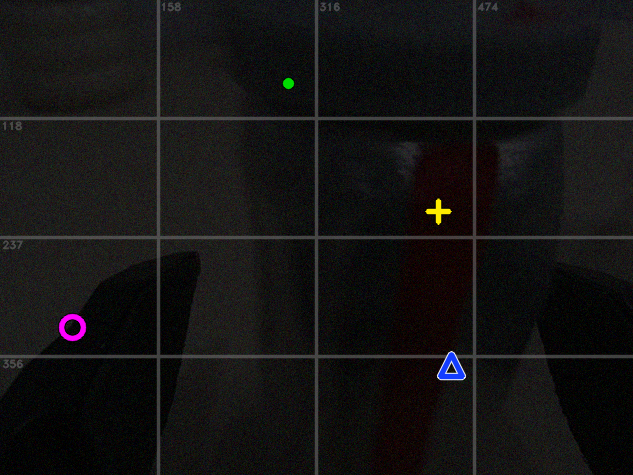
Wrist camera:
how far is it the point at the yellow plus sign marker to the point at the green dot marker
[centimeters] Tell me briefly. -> It's about 2.4 centimeters.
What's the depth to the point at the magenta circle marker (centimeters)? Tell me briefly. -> That's 6.8 centimeters.
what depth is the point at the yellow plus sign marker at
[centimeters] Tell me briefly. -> It's 5.7 centimeters away.
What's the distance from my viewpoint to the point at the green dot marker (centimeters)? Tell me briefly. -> Roughly 5.8 centimeters from the viewpoint.
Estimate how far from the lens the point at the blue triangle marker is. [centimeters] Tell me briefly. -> I'd say 7.2 centimeters.
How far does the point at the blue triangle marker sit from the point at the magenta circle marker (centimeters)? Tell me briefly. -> About 5.5 centimeters.
